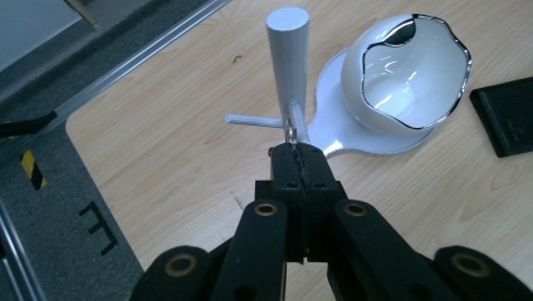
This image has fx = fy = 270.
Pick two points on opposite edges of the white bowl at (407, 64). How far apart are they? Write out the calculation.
True size ≈ 13.5 cm
Opposite edges: (348, 54), (462, 92)
Size in the image = √((462 - 348)² + (92 - 54)²) = 120 px
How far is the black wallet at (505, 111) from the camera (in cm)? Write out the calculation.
True size ≈ 9.2 cm
Opposite edges: (500, 85), (515, 153)
Size in the image = √((515 - 500)² + (153 - 85)²) = 70 px
Distance = focal length · true size / size in the image = 270 · 9.2 / 70 = 35.5 cm
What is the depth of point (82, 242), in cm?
99.2
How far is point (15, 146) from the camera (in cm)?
112.5
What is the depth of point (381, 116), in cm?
28.5
